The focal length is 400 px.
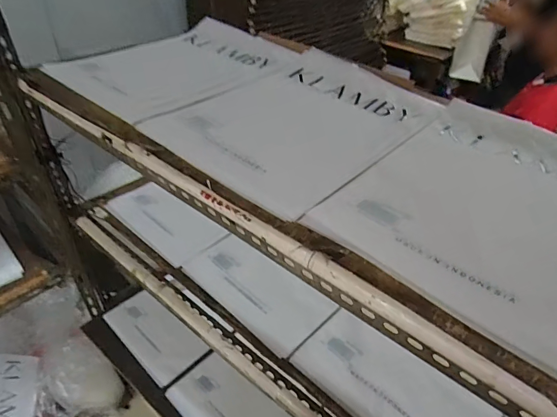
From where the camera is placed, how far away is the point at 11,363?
1.217m

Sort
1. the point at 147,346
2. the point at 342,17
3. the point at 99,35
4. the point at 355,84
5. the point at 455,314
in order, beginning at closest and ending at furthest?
the point at 455,314 → the point at 355,84 → the point at 147,346 → the point at 99,35 → the point at 342,17

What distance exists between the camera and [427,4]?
7.069 ft

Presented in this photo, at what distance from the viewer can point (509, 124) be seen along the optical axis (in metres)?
0.613

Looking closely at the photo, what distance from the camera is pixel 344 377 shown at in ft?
2.199

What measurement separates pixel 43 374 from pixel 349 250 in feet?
4.132

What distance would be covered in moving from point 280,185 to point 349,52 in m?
1.866

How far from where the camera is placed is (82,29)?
4.427ft

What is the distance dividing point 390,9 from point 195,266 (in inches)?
74.81

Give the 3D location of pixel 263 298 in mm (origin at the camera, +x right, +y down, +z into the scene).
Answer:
(-29, 174, 780)

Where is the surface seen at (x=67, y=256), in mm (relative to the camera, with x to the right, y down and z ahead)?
(-524, 121, 999)

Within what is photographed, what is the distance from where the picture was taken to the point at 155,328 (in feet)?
3.723

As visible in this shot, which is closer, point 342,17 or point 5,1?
point 5,1

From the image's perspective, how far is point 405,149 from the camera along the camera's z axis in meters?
0.579

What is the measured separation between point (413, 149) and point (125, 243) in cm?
64.1

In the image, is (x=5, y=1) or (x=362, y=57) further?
(x=362, y=57)

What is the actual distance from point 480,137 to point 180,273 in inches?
23.91

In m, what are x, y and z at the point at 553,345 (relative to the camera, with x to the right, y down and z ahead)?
(0.231, 0.115, 0.337)

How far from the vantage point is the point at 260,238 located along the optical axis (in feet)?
1.482

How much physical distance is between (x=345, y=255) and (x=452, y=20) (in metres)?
2.165

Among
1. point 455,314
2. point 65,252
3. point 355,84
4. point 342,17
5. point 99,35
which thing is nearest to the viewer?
point 455,314

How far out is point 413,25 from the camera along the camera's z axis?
7.446 feet

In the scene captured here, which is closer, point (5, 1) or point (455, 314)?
point (455, 314)
